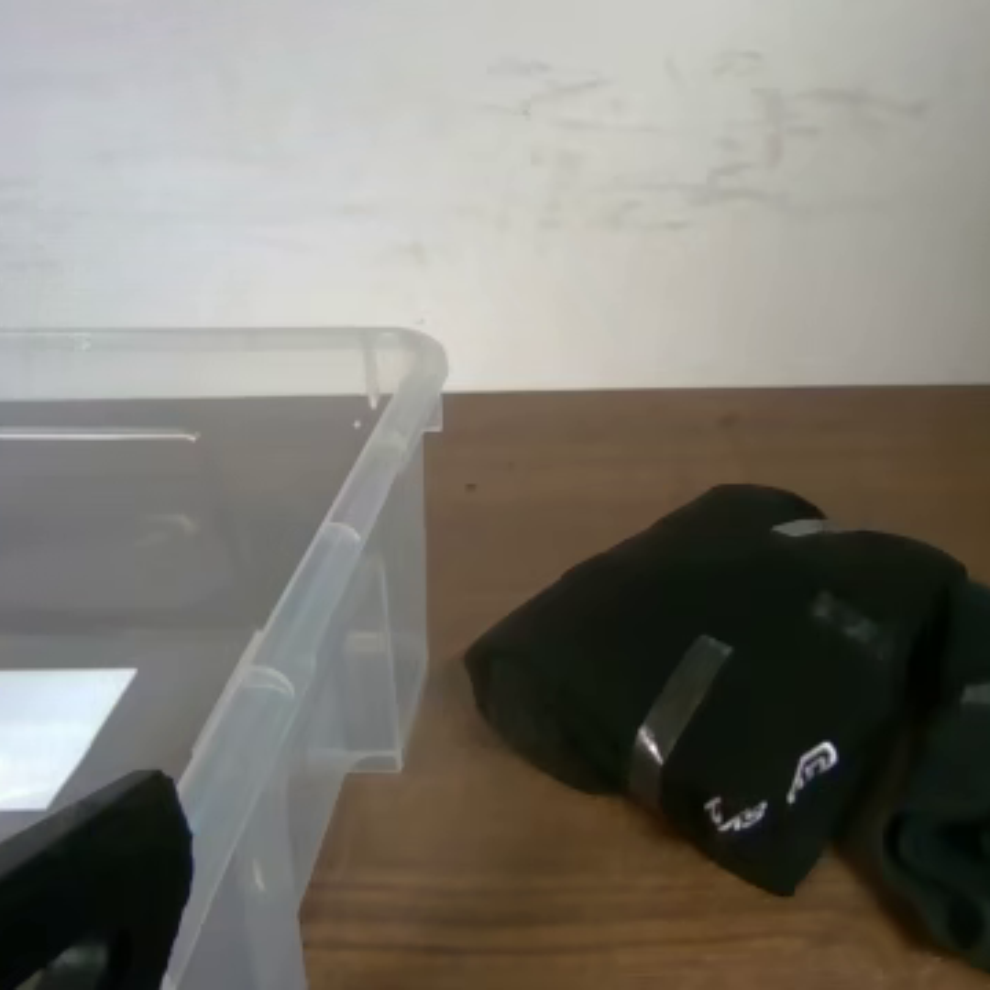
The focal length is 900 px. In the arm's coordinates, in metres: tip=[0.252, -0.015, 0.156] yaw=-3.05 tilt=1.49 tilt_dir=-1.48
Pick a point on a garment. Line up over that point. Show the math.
Garment: at (749, 617)
Spot straight below the gripper: below the picture
Gap right in the picture ≈ 0.049 m
Gap up in the picture ≈ 0.192 m
Picture right, in the arm's axes = (cos(yaw), sin(yaw)) = (cos(-3.05), sin(-3.05)) = (-0.996, -0.091)
Picture up, in the arm's axes = (-sin(yaw), cos(yaw)) = (0.091, -0.996)
Move = gap right · picture right + gap up · picture up = 0.049 · (-0.996, -0.091) + 0.192 · (0.091, -0.996) = (-0.031, -0.196) m
Goal = tip + move = (0.252, -0.015) + (-0.031, -0.196) = (0.221, -0.211) m
Length of the move = √((-0.031)² + (-0.196)²) = 0.198 m
Lined up before moving (within 0.02 m)? 0.198 ≥ 0.02, so no
